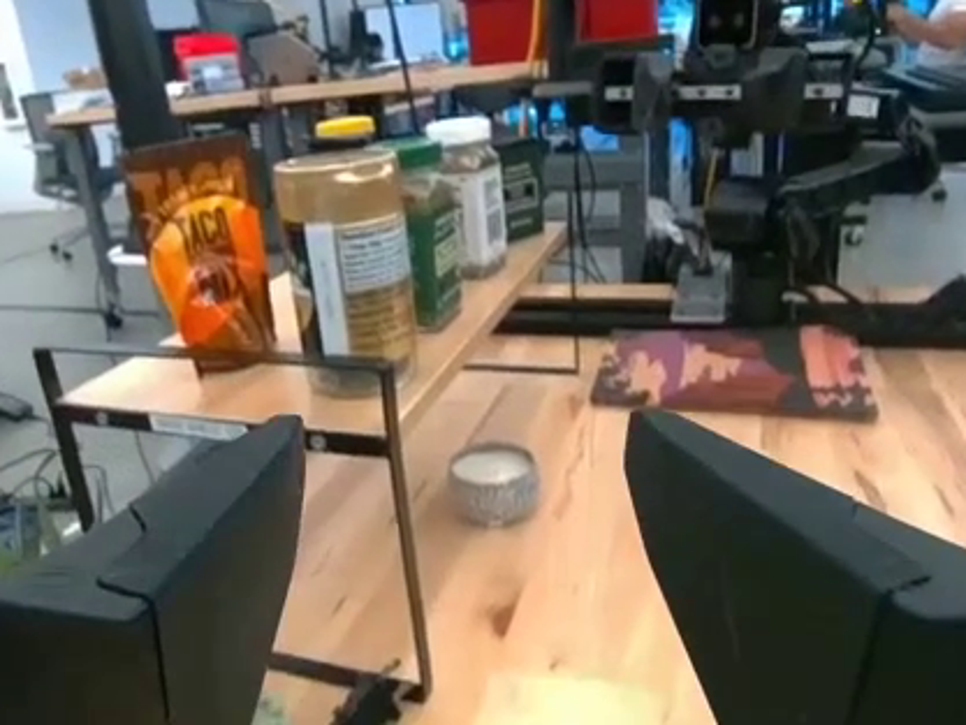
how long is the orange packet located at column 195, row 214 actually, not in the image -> About 11.1 centimetres.
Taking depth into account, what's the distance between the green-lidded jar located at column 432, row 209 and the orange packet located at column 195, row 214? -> roughly 12.8 centimetres
